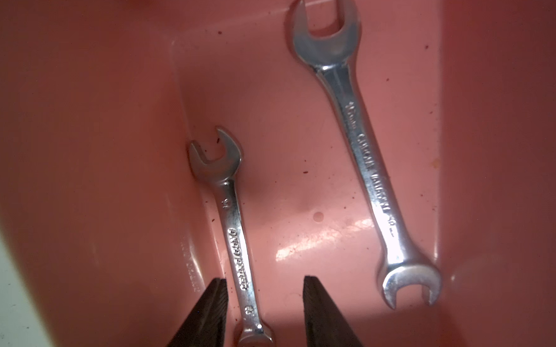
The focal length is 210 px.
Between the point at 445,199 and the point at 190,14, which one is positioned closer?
the point at 190,14

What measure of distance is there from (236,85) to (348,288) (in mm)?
134

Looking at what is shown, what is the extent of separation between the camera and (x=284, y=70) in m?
0.11

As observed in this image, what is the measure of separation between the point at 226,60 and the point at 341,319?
0.11 metres

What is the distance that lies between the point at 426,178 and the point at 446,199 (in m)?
0.01

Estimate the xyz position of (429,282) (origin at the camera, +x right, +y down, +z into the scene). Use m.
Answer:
(0.089, 0.060, 0.132)

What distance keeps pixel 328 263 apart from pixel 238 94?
0.11 metres

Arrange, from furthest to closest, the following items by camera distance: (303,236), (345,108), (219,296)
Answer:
(303,236), (345,108), (219,296)

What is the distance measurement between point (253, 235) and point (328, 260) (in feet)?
0.16

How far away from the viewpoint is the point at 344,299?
0.14 meters

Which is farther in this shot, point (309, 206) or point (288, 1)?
point (309, 206)

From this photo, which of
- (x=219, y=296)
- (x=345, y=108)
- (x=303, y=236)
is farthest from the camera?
(x=303, y=236)

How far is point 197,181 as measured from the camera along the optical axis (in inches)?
4.72

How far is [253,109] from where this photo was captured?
0.11 metres

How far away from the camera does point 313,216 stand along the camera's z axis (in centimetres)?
12.8

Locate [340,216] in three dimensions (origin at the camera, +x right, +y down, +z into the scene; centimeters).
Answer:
(3.6, 2.4, 12.7)

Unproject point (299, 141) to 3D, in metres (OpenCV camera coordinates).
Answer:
(0.011, -0.016, 0.117)

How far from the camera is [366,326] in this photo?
14.6cm

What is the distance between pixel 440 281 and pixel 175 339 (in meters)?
0.14

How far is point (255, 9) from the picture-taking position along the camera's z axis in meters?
0.10

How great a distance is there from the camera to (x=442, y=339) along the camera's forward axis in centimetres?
14.3

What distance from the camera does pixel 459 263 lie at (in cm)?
11.8

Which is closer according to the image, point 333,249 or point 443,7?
point 443,7
